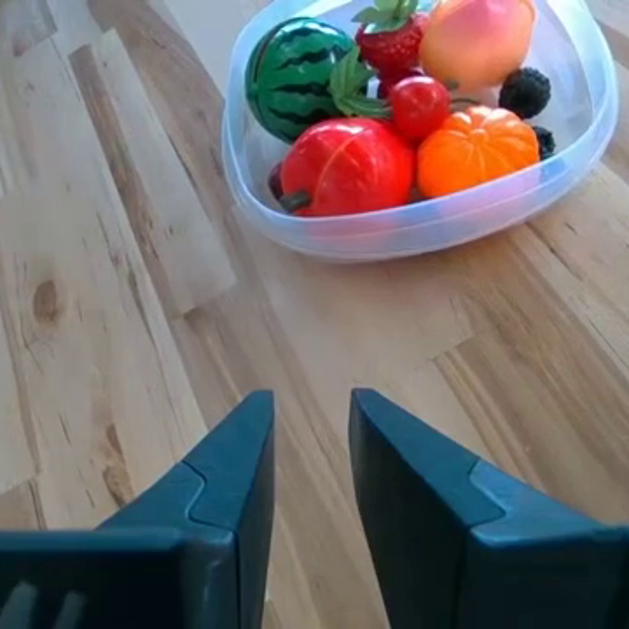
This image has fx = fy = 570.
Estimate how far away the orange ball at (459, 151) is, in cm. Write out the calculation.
Physical size ≈ 5.2 cm
Edges: (418, 166), (530, 126)
Size in pixels = sqrt((530 - 418)^2 + (166 - 126)^2) = 119 px
Depth = focal length * physical size / size in pixels = 570 * 5.2 / 119 = 24.9 cm
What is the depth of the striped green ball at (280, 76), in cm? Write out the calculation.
Physical size ≈ 4.4 cm
Edges: (248, 70), (328, 85)
Size in pixels = sqrt((328 - 248)^2 + (85 - 70)^2) = 81 px
Depth = focal length * physical size / size in pixels = 570 * 4.4 / 81 = 31.0 cm
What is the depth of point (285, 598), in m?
0.228
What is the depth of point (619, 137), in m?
0.272
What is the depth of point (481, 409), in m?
0.236
